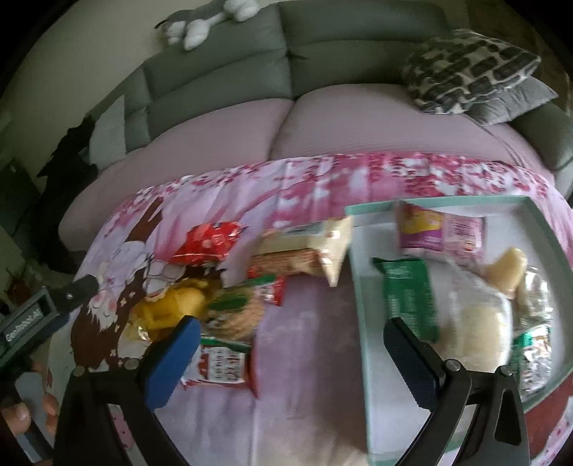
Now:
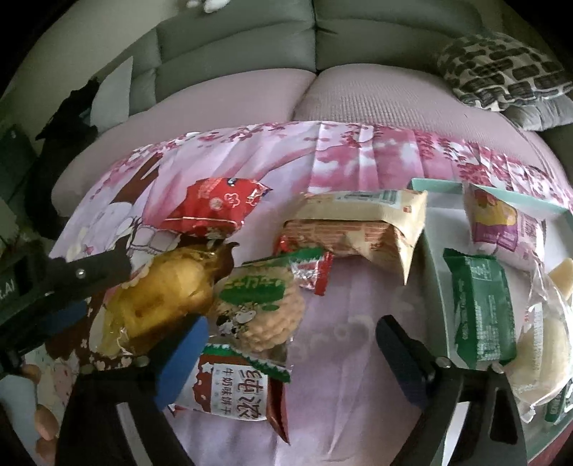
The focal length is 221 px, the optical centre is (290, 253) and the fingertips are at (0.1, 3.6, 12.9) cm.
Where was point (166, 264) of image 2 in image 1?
[177, 289]
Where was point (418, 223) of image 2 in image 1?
[342, 243]
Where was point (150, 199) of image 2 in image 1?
[159, 239]
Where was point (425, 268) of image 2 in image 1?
[354, 275]
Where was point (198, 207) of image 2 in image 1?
[195, 247]
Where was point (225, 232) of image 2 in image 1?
[216, 262]
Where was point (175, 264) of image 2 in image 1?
[182, 289]
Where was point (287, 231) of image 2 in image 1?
[254, 262]
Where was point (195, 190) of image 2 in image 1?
[192, 234]
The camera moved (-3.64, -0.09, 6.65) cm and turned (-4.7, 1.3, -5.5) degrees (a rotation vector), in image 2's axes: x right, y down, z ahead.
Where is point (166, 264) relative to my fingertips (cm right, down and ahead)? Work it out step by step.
Match in image 1: (177, 289)
Lens distortion: too large to triangulate
Depth by eye ≈ 12.1 cm
Right of the camera ≈ -7.7 cm
Down from the camera ≈ 0.7 cm
Offset = (right, down, depth) − fingertips = (-7.7, 0.7, 12.1) − (0.1, 3.6, 12.9) = (-7.8, -2.9, -0.8) cm
Between the fingers? no
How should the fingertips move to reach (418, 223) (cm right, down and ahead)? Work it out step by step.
Match in image 1: (342, 243)
Lens distortion: too large to triangulate
Depth by eye ≈ 11.5 cm
Right of the camera ≈ 7.6 cm
Down from the camera ≈ -1.8 cm
Offset = (right, down, depth) − fingertips = (7.6, -1.8, 11.5) − (0.1, 3.6, 12.9) = (7.5, -5.4, -1.4) cm
Between the fingers? no
